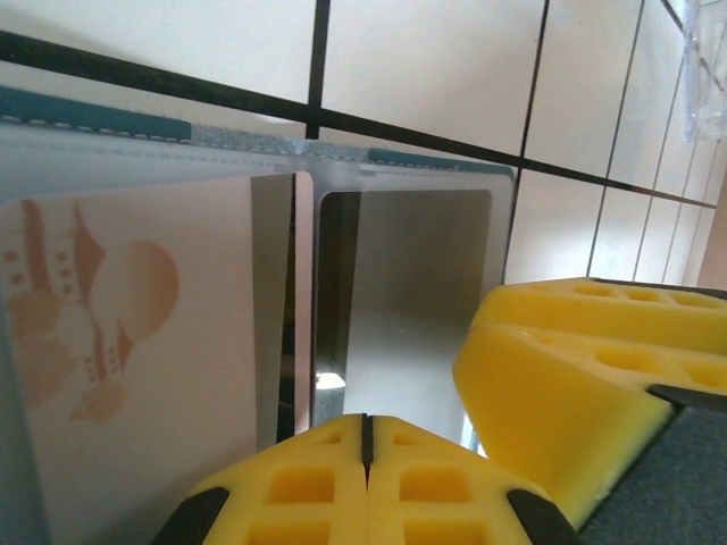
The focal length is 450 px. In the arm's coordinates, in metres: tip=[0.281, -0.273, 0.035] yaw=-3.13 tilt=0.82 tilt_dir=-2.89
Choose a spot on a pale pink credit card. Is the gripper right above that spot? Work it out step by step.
Pale pink credit card: pixel (114, 341)
Spot straight below the gripper: (314, 406)
Error right in the image ≈ -0.041 m
Error up in the image ≈ 0.030 m
Image right, in the arm's axes = (cos(yaw), sin(yaw)) = (cos(-3.13), sin(-3.13)) = (-1.000, -0.012)
Image up, in the arm's axes = (-sin(yaw), cos(yaw)) = (0.012, -1.000)
Move = error right × image right + error up × image up = -0.041 × (-1.000, -0.012) + 0.030 × (0.012, -1.000) = (0.041, -0.030) m
New position = tip + move = (0.281, -0.273) + (0.041, -0.030) = (0.322, -0.303) m
Distance to move = √(0.041² + (-0.030)²) = 0.051 m
Lined up (within 0.02 m)? 0.051 ≥ 0.02, so no
